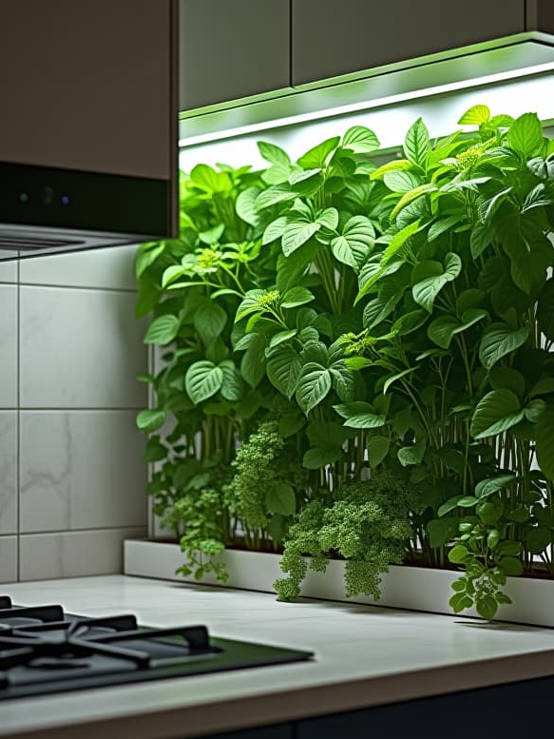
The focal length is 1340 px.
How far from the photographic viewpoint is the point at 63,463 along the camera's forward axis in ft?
8.29

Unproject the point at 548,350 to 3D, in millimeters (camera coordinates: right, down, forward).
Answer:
(426, -30, 2092)

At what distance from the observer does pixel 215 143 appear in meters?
2.61

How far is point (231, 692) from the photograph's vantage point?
1.47 meters

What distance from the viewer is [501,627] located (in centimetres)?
192

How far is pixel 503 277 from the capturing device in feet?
6.48

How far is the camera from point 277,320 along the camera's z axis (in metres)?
2.30

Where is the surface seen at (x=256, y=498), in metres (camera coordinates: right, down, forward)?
(-0.04, 0.22, 2.27)

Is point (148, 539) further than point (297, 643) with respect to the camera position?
Yes

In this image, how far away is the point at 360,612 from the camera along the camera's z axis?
209 cm

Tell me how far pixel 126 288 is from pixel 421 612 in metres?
0.94

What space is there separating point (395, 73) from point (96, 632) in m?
0.94

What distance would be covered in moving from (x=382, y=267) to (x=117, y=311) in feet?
2.39

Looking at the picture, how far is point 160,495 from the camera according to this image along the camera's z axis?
2.56m

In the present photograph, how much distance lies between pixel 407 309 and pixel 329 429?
24cm

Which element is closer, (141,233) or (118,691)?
(118,691)

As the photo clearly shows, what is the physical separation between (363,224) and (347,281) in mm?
125

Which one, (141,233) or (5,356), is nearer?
(141,233)

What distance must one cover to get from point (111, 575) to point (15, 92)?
1.17m

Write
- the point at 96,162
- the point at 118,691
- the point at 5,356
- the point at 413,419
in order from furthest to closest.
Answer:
the point at 5,356 → the point at 413,419 → the point at 96,162 → the point at 118,691

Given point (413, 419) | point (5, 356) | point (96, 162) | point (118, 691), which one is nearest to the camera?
point (118, 691)

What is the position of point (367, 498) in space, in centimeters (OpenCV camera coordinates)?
(14, 20, 211)

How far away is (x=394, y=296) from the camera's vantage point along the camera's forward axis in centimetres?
208
